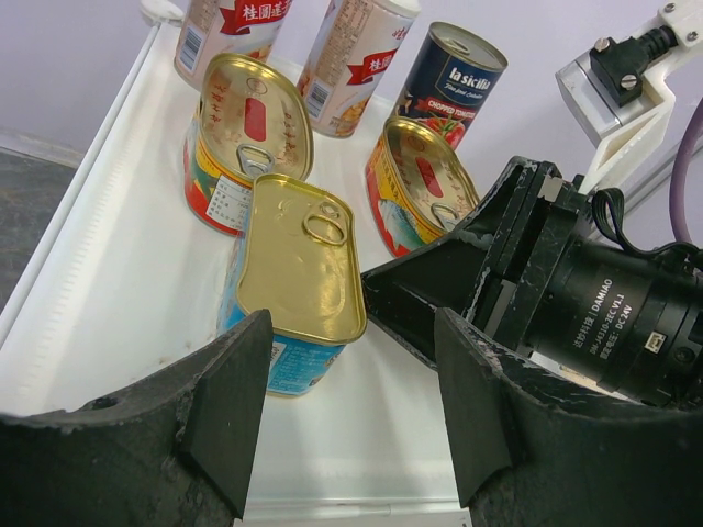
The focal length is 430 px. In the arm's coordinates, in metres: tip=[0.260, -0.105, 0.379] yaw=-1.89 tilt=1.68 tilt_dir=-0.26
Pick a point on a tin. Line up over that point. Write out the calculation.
Tin: pixel (419, 183)
Where the gripper would land: (323, 356)
Gap right in the image ≈ 0.066 m
Gap up in the image ≈ 0.170 m
Image right, in the arm's axes = (cos(yaw), sin(yaw)) = (cos(-1.89), sin(-1.89)) = (-0.314, -0.949)
Image up, in the arm's axes = (-sin(yaw), cos(yaw)) = (0.949, -0.314)
Move = gap right × image right + gap up × image up = 0.066 × (-0.314, -0.949) + 0.170 × (0.949, -0.314) = (0.141, -0.116) m
Goal = tip + move = (0.260, -0.105) + (0.141, -0.116) = (0.401, -0.221) m
Distance to move = √(0.141² + (-0.116)²) = 0.183 m
Lined up before the move (within 0.02 m)? 0.183 ≥ 0.02, so no
